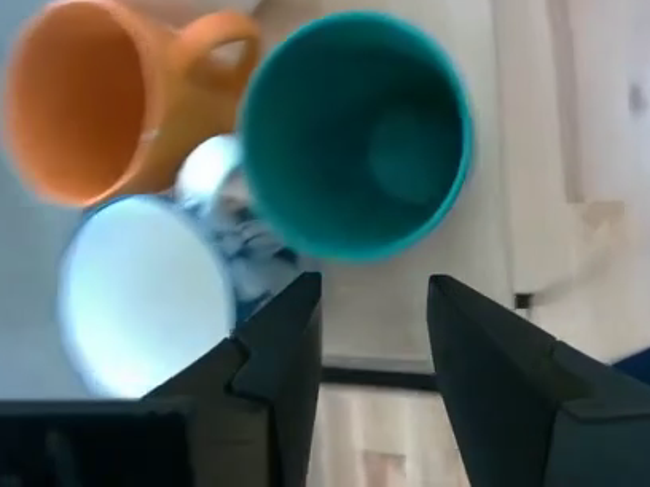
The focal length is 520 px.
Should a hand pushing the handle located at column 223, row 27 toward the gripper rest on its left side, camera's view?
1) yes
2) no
1
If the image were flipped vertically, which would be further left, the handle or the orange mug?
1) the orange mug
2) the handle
1
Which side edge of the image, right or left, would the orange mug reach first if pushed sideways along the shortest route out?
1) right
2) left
2
